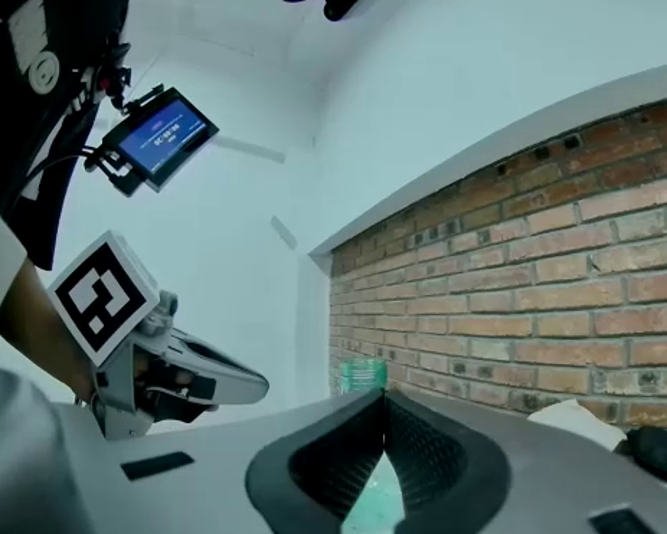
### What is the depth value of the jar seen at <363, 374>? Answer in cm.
approx. 24.7 cm

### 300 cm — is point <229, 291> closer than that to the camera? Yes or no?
yes

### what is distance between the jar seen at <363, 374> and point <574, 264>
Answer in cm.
approx. 46.0 cm

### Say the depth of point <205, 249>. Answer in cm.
approx. 121.4 cm

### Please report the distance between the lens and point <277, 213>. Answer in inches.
approx. 54.9 in

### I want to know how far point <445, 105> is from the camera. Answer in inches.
approx. 18.6 in

